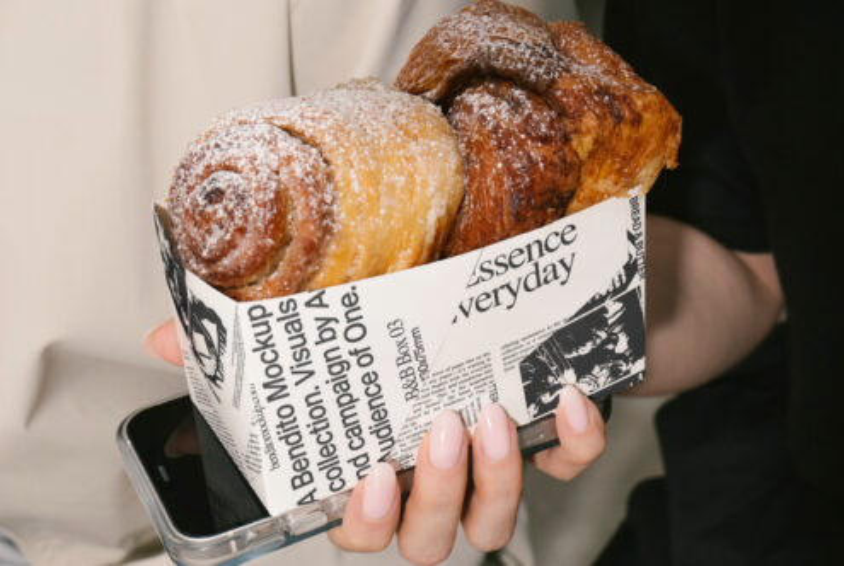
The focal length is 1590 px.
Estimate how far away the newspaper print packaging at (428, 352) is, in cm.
45.7
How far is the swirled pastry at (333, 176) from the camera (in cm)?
43.8
